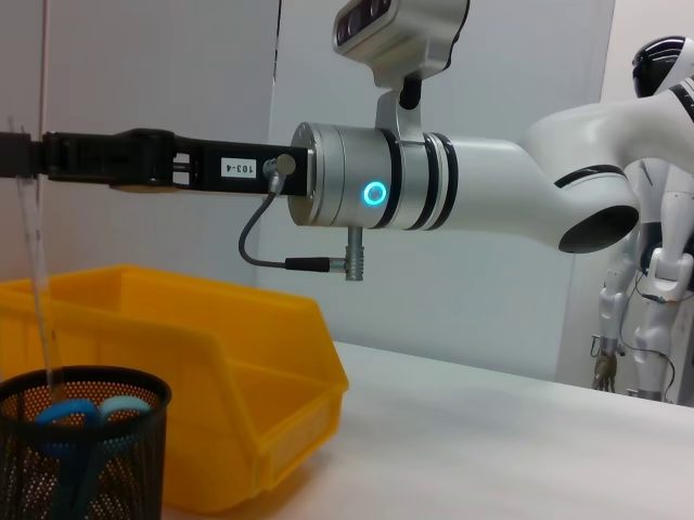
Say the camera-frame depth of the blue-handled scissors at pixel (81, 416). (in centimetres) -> About 30.7 cm
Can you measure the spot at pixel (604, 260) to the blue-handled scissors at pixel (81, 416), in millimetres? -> About 2354 mm
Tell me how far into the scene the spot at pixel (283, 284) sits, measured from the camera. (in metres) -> About 0.892 m
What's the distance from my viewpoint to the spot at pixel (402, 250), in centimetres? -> About 83.3 cm
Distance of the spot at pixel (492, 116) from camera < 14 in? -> No
